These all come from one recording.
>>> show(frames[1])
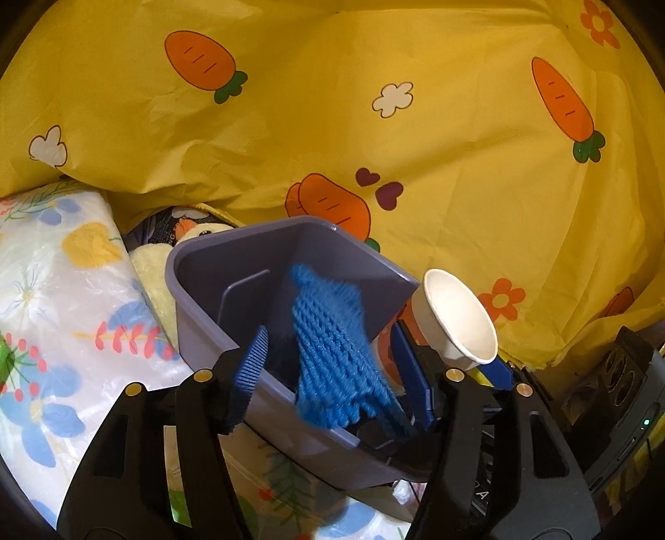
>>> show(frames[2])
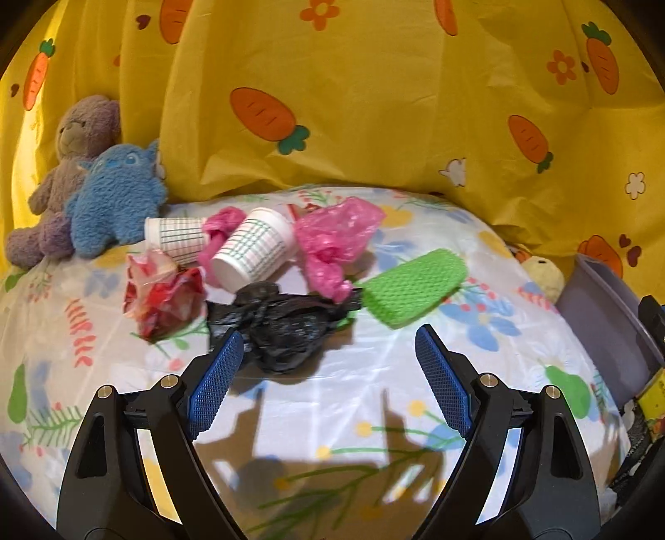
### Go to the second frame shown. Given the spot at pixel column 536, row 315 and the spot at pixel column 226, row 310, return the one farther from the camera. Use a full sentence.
Depth comparison of the spot at pixel column 536, row 315 and the spot at pixel column 226, row 310: the farther is the spot at pixel column 536, row 315.

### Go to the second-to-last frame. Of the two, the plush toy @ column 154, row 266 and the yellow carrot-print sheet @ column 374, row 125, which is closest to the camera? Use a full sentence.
Out of the plush toy @ column 154, row 266 and the yellow carrot-print sheet @ column 374, row 125, closest to the camera is the plush toy.

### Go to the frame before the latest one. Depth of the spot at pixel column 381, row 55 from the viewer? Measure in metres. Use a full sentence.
The camera is separated from the spot at pixel column 381, row 55 by 0.285 metres.

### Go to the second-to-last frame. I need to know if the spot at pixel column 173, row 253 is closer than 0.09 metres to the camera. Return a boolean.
False

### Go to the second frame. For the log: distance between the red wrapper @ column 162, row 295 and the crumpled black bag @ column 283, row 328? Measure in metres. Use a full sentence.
distance from the red wrapper @ column 162, row 295 to the crumpled black bag @ column 283, row 328 is roughly 0.108 metres

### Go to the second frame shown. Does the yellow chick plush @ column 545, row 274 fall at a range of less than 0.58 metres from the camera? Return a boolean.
True

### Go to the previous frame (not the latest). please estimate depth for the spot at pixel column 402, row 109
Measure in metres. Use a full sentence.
The image puts the spot at pixel column 402, row 109 at a depth of 0.295 metres.

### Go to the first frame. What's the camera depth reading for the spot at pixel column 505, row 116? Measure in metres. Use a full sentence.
From the lens, the spot at pixel column 505, row 116 is about 0.238 metres away.

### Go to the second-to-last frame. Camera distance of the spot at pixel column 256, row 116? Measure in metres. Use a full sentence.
From the look of it, the spot at pixel column 256, row 116 is 0.380 metres from the camera.

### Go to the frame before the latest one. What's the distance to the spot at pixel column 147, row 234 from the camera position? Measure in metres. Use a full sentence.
The estimated depth of the spot at pixel column 147, row 234 from the camera is 0.395 metres.

